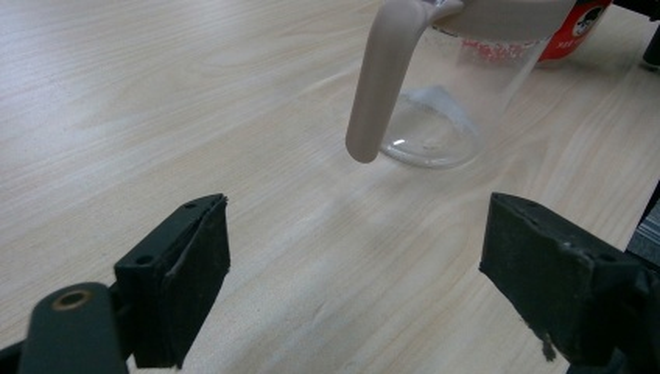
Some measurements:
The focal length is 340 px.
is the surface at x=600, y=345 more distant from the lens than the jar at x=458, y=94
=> No.
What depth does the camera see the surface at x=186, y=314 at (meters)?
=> Roughly 0.071 m.
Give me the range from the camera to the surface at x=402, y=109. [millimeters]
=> Roughly 171 mm.
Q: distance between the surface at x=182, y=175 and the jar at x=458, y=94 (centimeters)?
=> Roughly 14.0 cm.
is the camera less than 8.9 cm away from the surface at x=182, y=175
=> No.
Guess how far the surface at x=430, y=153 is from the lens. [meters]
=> Roughly 0.186 m.
